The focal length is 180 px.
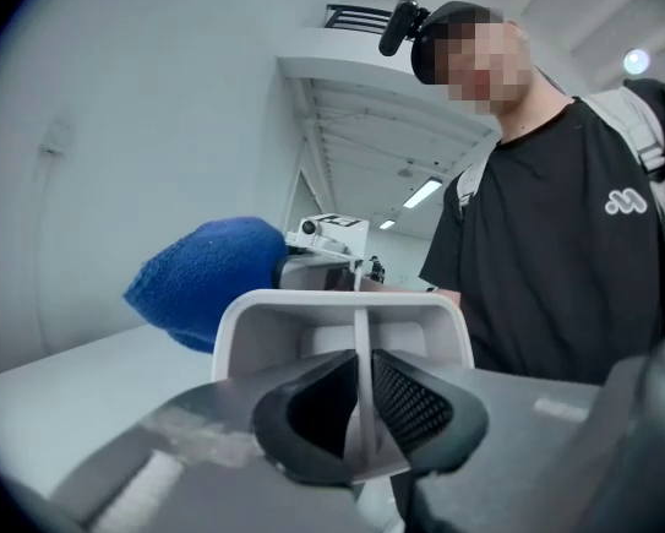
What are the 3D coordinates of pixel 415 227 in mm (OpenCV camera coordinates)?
(2030, -963, 4190)

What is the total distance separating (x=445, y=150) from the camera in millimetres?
1633

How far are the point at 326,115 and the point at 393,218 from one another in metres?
2.818

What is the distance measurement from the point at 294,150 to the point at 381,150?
1072mm

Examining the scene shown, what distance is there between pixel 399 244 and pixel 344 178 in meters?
1.991

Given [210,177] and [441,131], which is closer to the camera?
[210,177]

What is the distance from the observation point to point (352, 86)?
47.99 inches

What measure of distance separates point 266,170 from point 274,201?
0.361 metres

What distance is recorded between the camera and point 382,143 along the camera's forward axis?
189.2cm

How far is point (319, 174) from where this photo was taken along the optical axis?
2.780 metres

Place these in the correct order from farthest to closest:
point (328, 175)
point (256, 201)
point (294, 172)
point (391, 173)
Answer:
point (328, 175)
point (391, 173)
point (294, 172)
point (256, 201)

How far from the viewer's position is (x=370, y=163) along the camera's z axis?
2351mm

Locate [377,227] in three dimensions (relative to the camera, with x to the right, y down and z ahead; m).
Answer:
(1.056, -0.924, 4.205)

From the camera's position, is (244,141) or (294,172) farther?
(294,172)

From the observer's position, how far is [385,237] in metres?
4.134

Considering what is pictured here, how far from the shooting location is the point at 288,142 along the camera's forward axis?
153.4 cm

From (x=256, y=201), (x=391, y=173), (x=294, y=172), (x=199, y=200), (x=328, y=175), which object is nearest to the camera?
(x=199, y=200)

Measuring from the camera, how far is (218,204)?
967 mm

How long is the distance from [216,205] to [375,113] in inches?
65.02

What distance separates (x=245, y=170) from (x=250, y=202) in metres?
0.242

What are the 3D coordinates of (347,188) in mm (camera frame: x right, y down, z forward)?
(258, -1506, 3379)

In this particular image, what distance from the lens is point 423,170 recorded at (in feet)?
6.880

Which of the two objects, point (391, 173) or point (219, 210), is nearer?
point (219, 210)
